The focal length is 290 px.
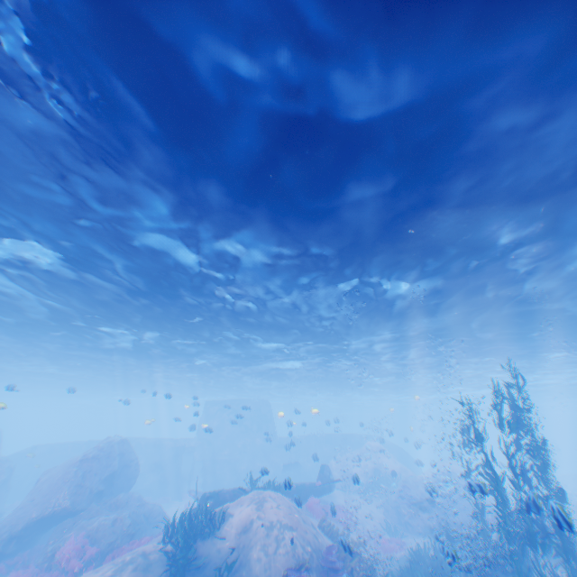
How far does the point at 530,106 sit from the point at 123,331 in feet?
76.2

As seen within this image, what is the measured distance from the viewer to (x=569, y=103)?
6344mm

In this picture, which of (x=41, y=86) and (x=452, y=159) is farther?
(x=452, y=159)

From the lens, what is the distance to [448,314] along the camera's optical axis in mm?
17156

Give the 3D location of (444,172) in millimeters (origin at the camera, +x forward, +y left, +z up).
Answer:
(8031, -4354, 3225)

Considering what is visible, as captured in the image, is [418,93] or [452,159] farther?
[452,159]

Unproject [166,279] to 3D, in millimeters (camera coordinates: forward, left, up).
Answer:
(13617, 5766, 447)

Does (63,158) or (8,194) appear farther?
(8,194)

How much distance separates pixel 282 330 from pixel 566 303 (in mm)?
16238

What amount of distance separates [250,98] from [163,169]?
3227 millimetres

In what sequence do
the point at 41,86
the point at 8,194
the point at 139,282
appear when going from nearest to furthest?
the point at 41,86 < the point at 8,194 < the point at 139,282

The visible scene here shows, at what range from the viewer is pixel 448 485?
19844 millimetres

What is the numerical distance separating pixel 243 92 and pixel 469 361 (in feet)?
98.6

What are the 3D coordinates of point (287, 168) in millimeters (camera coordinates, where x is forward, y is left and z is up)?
(7941, 37, 3313)

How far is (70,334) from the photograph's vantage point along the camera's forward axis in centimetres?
2134

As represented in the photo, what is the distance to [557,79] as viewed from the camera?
593 cm

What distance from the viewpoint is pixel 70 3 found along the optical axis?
495 centimetres

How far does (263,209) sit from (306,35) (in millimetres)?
4728

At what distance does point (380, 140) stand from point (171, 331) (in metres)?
18.2

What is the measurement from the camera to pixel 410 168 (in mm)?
7906

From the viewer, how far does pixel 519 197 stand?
348 inches

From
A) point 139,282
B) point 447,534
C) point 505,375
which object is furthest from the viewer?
point 505,375

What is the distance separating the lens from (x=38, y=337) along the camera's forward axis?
22.0 m
